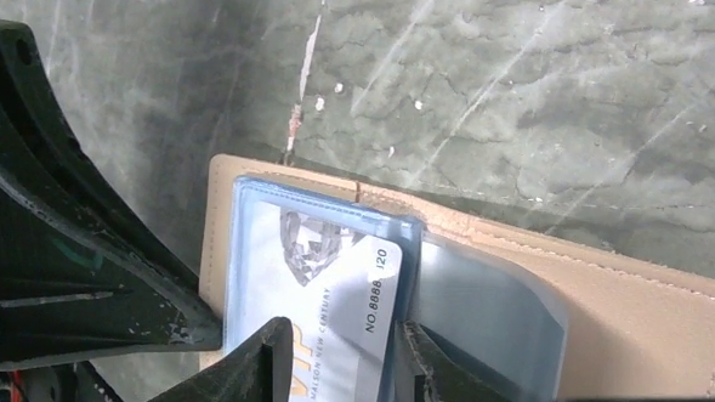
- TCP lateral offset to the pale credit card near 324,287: Left 0.6 cm.
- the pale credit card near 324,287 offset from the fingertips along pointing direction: 1.3 cm.
